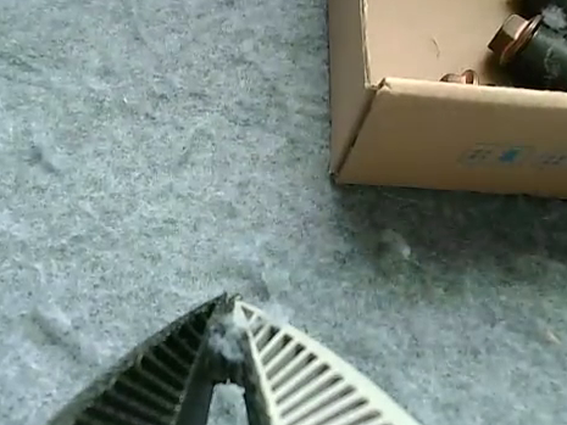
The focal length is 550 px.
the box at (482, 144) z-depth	15.7cm
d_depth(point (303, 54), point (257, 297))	3.9cm
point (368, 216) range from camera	18.2cm
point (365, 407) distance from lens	9.3cm
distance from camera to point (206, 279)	16.8cm
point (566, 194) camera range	18.6cm
